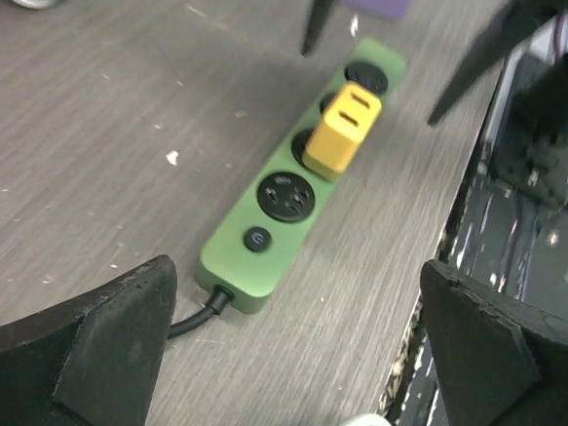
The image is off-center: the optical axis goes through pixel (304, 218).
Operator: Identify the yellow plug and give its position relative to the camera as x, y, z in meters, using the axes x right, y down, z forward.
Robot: (0.025, -0.057, 0.239)
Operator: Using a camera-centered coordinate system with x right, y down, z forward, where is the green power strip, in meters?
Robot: (-0.028, 0.014, 0.235)
